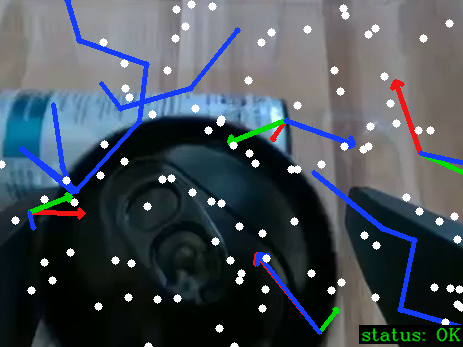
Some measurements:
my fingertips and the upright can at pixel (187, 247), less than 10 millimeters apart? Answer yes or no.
no

